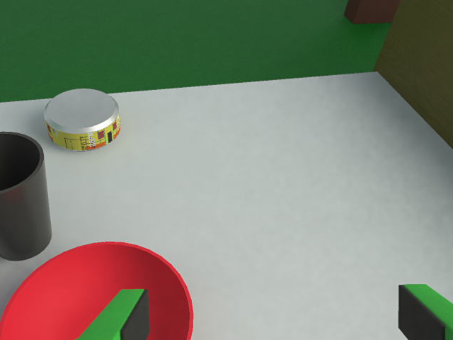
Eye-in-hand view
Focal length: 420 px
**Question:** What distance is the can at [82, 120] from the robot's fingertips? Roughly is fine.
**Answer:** 41 cm

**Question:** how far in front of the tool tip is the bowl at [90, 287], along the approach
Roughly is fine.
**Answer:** 22 cm

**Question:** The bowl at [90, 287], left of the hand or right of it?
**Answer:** left

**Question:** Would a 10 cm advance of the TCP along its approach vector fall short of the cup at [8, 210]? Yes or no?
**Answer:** yes

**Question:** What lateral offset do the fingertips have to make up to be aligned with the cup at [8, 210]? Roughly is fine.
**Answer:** left: 19 cm

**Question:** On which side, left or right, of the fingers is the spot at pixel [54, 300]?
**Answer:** left

